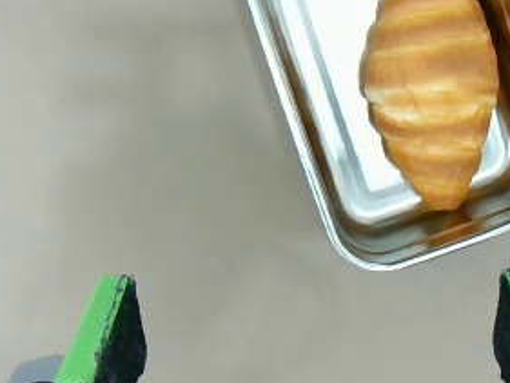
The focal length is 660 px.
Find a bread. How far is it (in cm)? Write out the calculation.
Location: (429, 62)
Edge pixels: (366, 95), (494, 55)
Apparent size = √((494 − 366)² + (95 − 55)²) = 134 px
True size ≈ 6.8 cm
Depth = focal length × true size ÷ apparent size = 660 × 6.8 ÷ 134 = 33.5 cm
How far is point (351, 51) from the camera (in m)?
0.362
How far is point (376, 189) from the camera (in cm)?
37.0
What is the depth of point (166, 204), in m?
0.370
